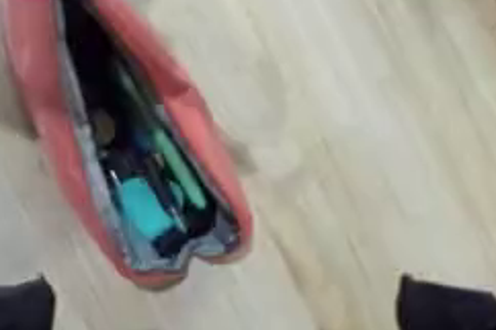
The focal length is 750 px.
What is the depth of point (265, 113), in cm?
51.3
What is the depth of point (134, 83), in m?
0.458
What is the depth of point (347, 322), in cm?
50.8
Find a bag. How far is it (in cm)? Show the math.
Pixel: (128, 134)
Endpoints: (46, 157), (196, 92)
Span in pixels = √((196 − 46)² + (157 − 92)²) = 163 px
Physical span ≈ 9.3 cm
Distance from the camera = focal length × physical span / span in pixels = 750 × 9.3 / 163 = 42.8 cm
